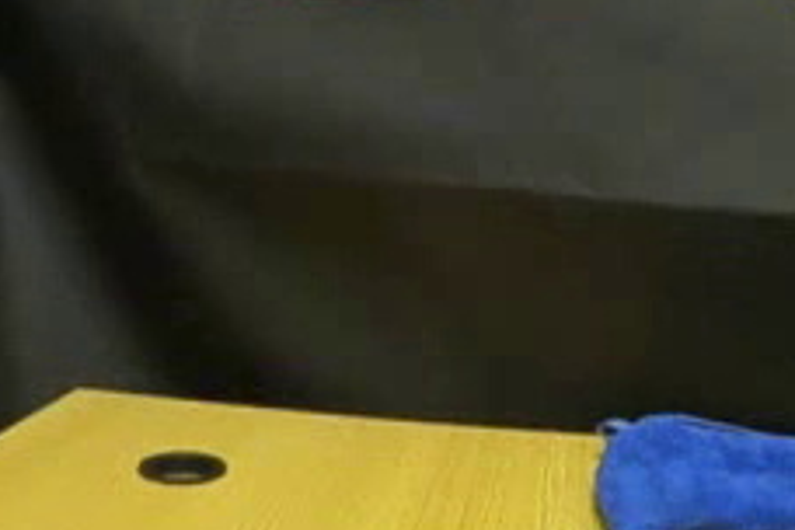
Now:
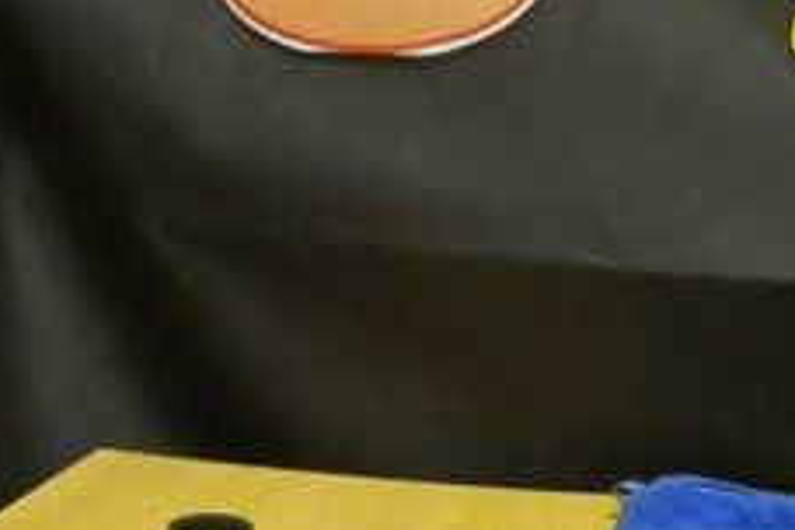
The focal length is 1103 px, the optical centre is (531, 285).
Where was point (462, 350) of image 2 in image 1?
[445, 286]
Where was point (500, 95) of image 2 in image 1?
[485, 25]
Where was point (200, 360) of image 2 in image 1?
[179, 295]
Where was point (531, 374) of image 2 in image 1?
[517, 311]
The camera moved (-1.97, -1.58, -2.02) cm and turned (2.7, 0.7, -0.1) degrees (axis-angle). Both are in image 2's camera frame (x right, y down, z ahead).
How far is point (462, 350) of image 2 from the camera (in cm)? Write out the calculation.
In image 1: (445, 286)
Lens distortion: too large to triangulate
Estimated depth: about 78.5 cm
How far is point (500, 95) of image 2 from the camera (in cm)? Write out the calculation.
In image 1: (485, 25)
Lens distortion: too large to triangulate
Estimated depth: about 77.7 cm
